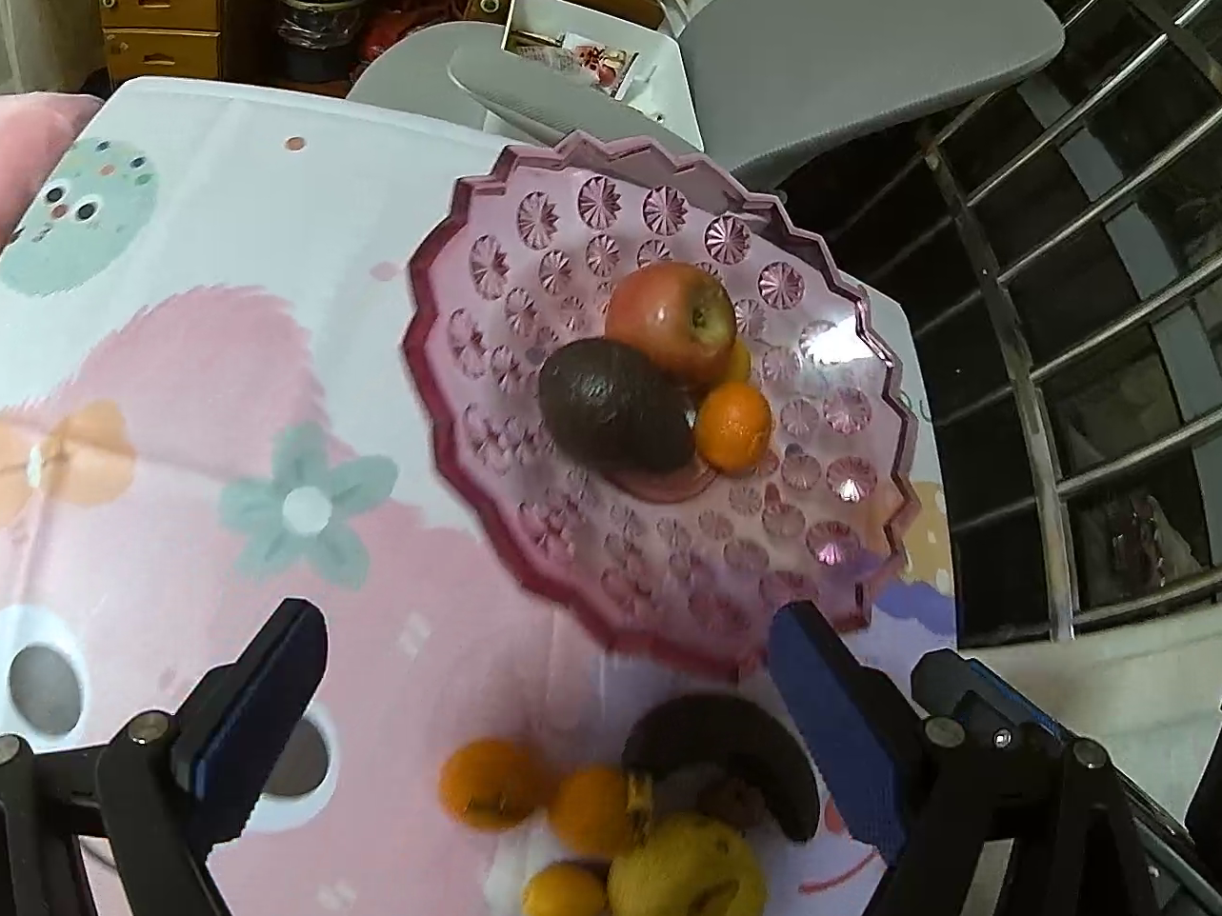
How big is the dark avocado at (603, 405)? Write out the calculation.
Actual size ≈ 6.5 cm
Edges: (540, 405), (686, 405)
Size in the image = 686 − 540 = 146 px
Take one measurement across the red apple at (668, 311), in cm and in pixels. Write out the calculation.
Actual size ≈ 6.3 cm
Edges: (619, 282), (731, 350)
Size in the image = √((731 − 619)² + (350 − 282)²) = 131 px
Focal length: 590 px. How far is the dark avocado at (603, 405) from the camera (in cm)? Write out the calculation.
Distance from the camera = focal length × actual size / size in the image = 590 × 6.5 / 146 = 26.3 cm
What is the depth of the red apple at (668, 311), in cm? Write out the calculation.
Distance from the camera = focal length × actual size / size in the image = 590 × 6.3 / 131 = 28.4 cm
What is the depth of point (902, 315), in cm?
45.0
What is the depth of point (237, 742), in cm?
7.3
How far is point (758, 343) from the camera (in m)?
0.33
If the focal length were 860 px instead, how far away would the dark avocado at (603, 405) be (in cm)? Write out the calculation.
Distance from the camera = focal length × actual size / size in the image = 860 × 6.5 / 146 = 38.3 cm
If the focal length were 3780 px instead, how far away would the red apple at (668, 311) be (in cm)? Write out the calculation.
Distance from the camera = focal length × actual size / size in the image = 3780 × 6.3 / 131 = 181.8 cm
